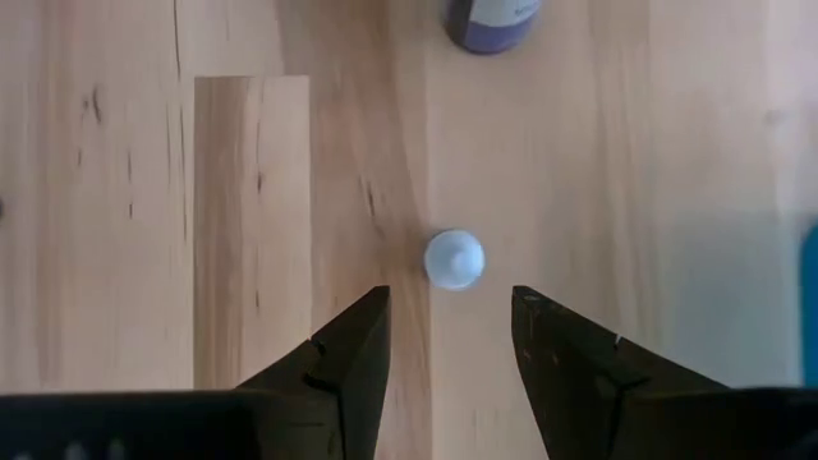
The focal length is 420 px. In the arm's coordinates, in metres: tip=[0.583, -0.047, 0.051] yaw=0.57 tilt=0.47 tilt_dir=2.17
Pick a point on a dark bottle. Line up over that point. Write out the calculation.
Dark bottle: at (487, 23)
Where the gripper would land: (444, 294)
Gap right in the picture ~ 0.015 m
Gap up in the picture ~ 0.092 m
Picture right, in the arm's axes = (cos(yaw), sin(yaw)) = (cos(0.57), sin(0.57)) = (0.842, 0.540)
Picture up, in the arm's axes = (-sin(yaw), cos(yaw)) = (-0.540, 0.842)
Move = gap right * picture right + gap up * picture up = 0.015 * (0.842, 0.540) + 0.092 * (-0.540, 0.842) = (-0.037, 0.086) m
New position = tip + move = (0.583, -0.047) + (-0.037, 0.086) = (0.546, 0.039) m
Distance to move = sqrt((-0.037)**2 + 0.086**2) = 0.094 m
Lined up before moving (within 0.02 m)? 0.094 >= 0.02, so no
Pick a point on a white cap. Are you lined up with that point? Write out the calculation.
White cap: at (453, 257)
Where the gripper would land: (444, 294)
Gap right in the picture ~ 0.001 m
Gap up in the picture ~ 0.012 m
Picture right, in the arm's axes = (cos(yaw), sin(yaw)) = (cos(0.57), sin(0.57)) = (0.842, 0.540)
Picture up, in the arm's axes = (-sin(yaw), cos(yaw)) = (-0.540, 0.842)
Move = gap right * picture right + gap up * picture up = 0.001 * (0.842, 0.540) + 0.012 * (-0.540, 0.842) = (-0.006, 0.011) m
New position = tip + move = (0.583, -0.047) + (-0.006, 0.011) = (0.577, -0.036) m
Distance to move = sqrt((-0.006)**2 + 0.011**2) = 0.013 m
Lined up (within 0.02 m)? 0.013 < 0.02, so yes
